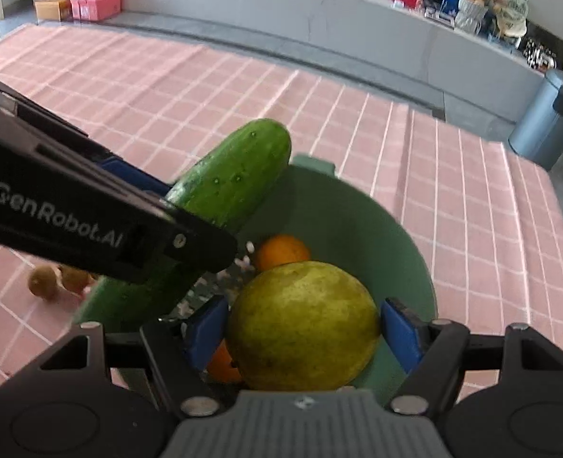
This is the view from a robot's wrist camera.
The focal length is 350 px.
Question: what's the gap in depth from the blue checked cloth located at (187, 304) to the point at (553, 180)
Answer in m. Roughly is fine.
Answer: Not found.

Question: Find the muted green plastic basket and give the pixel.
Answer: (387, 240)

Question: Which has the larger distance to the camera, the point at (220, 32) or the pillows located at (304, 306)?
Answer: Not in the image.

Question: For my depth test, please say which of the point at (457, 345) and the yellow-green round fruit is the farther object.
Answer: The yellow-green round fruit.

